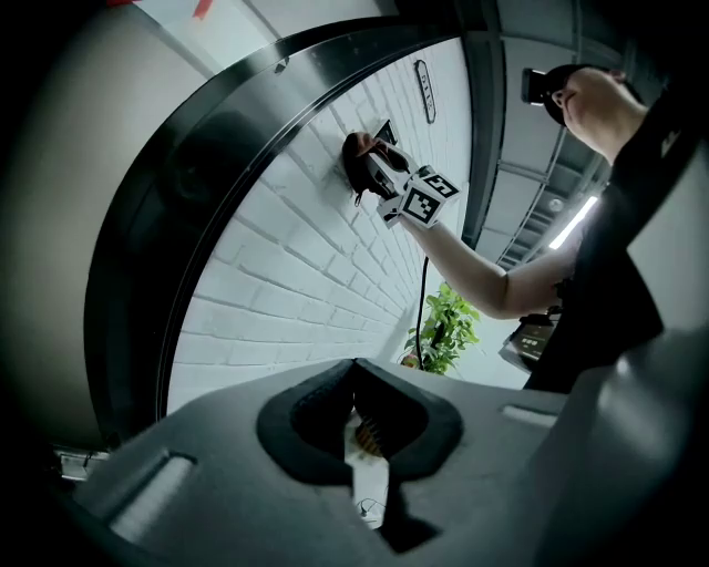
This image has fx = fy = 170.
Who's farther from the camera here, the potted plant @ x=443, y=327 or the spot at pixel x=295, y=353?
potted plant @ x=443, y=327
Depth estimate for the spot at pixel x=266, y=257, please. Use millimetres. No need to be exact.
259
So which is further, the spot at pixel x=305, y=219 or the spot at pixel x=339, y=234?
spot at pixel x=339, y=234
distance from camera to the spot at pixel x=459, y=244? Use millimetres. No need to be exact.
294
Where along the depth axis is the spot at pixel x=403, y=225, counting from the camera? Use millimetres. No need to be exact.
342
From where this photo was taken, how far away is the spot at pixel x=308, y=332? Use millimetres. No need to be exact.
423
